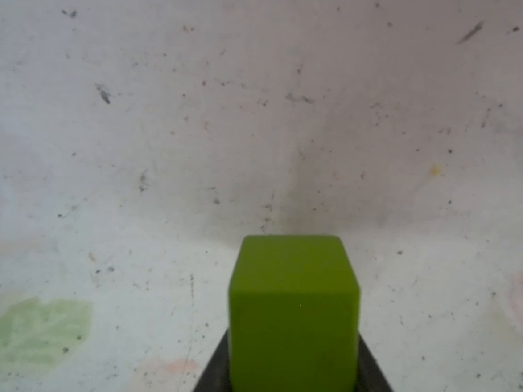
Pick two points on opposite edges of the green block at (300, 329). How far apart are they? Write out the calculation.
True size ≈ 2.9 cm
Endpoints: (229, 329), (357, 329)
Size in the image = 357 - 229 = 128 px
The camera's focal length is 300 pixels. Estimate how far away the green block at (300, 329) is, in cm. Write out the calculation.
Depth = focal length · true size / size in the image = 300 · 2.9 / 128 = 6.8 cm
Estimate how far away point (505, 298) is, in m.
0.14
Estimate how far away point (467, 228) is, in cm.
13.0
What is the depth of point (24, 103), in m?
0.10
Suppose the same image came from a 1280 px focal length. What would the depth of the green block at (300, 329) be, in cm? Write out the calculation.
Depth = focal length · true size / size in the image = 1280 · 2.9 / 128 = 29.0 cm
